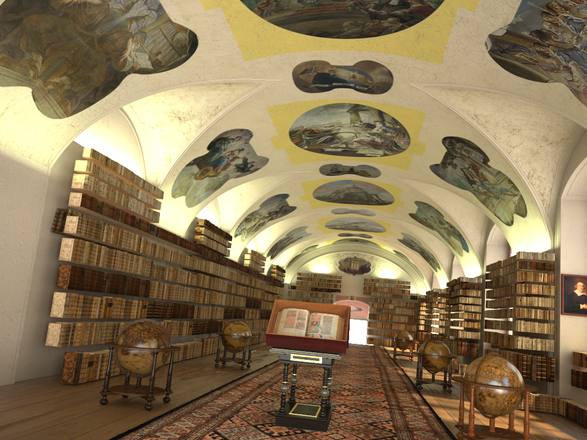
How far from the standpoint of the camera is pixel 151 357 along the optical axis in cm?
848

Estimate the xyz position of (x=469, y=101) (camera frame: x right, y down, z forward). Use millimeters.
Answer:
(4132, -3027, 11915)

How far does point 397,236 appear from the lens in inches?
1241

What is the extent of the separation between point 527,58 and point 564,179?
15.9 ft

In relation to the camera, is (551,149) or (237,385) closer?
(237,385)

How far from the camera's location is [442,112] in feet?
42.0

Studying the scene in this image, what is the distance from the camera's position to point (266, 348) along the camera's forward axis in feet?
80.1

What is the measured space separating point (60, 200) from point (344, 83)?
7144 millimetres

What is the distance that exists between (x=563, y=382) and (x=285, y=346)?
8064 mm

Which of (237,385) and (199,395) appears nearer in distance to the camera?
(199,395)

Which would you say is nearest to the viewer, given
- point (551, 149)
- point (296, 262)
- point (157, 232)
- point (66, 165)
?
point (66, 165)

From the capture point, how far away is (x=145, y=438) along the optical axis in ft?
21.3

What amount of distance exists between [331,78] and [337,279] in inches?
1089

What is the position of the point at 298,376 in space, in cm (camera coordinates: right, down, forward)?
(14, 414, 1442)

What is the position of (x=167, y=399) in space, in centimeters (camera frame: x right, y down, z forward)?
(-224, 300, 899)

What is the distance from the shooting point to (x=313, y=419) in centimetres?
780

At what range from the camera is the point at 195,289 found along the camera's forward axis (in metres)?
17.7

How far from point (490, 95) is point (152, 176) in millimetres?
9191

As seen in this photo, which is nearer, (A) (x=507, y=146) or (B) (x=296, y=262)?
(A) (x=507, y=146)

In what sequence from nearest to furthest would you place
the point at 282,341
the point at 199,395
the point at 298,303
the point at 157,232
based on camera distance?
the point at 282,341, the point at 298,303, the point at 199,395, the point at 157,232

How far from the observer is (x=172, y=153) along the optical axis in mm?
14285

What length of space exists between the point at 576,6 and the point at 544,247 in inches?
303

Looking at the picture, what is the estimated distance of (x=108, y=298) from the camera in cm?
1173
